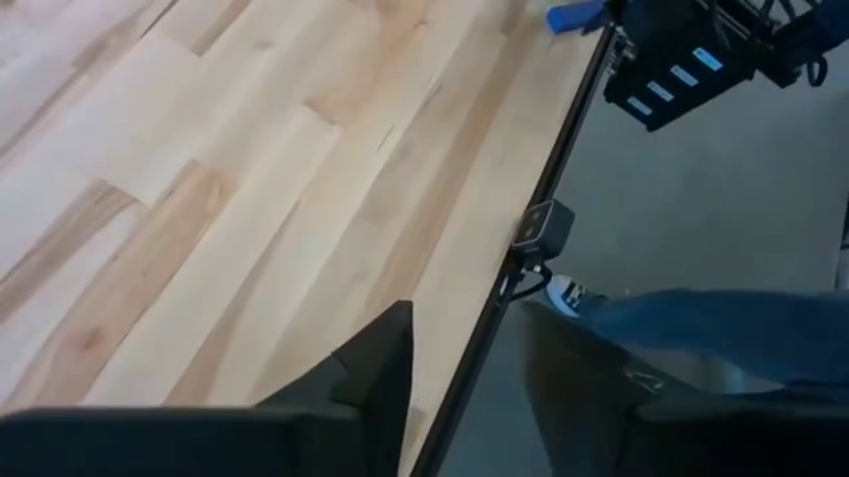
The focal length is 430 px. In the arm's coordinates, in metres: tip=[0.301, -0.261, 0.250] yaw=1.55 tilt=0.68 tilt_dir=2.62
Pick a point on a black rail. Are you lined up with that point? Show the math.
Black rail: pixel (552, 168)
Going straight down, the gripper lands at: (326, 336)
Error right in the image ~ 0.222 m
Error up in the image ~ 0.173 m
Image right, in the arm's axes = (cos(yaw), sin(yaw)) = (cos(1.55), sin(1.55)) = (0.021, 1.000)
Image up, in the arm's axes = (-sin(yaw), cos(yaw)) = (-1.000, 0.021)
Move = error right * image right + error up * image up = 0.222 * (0.021, 1.000) + 0.173 * (-1.000, 0.021) = (-0.168, 0.226) m
Goal = tip + move = (0.301, -0.261) + (-0.168, 0.226) = (0.133, -0.035) m
Distance to move = sqrt((-0.168)**2 + 0.226**2) = 0.282 m
Lined up (within 0.02 m)? 0.282 >= 0.02, so no
